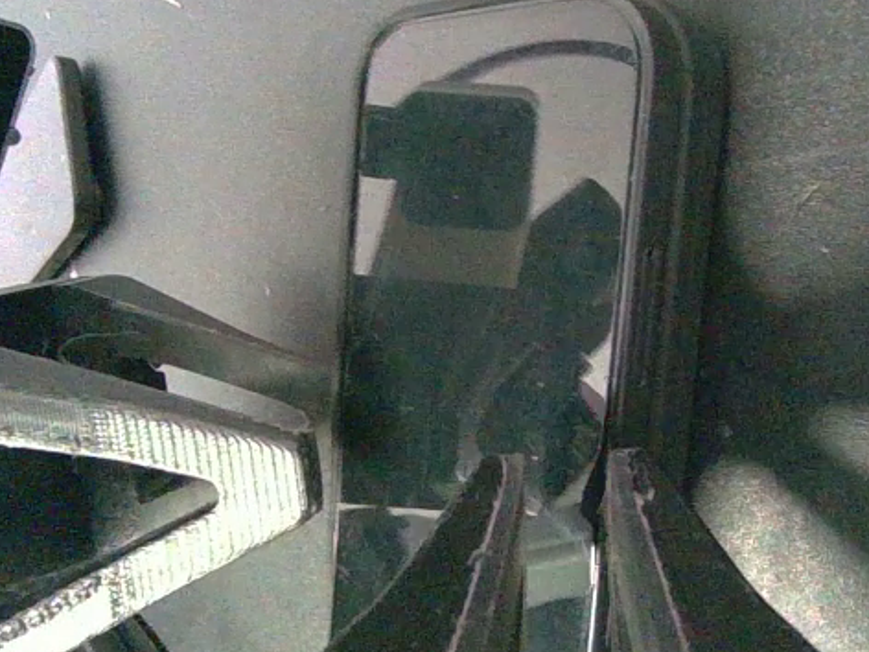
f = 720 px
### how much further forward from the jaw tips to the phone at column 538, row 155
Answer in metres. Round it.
About 0.03 metres

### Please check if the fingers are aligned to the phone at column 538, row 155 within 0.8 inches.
Nope

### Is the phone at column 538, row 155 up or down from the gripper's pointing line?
Up

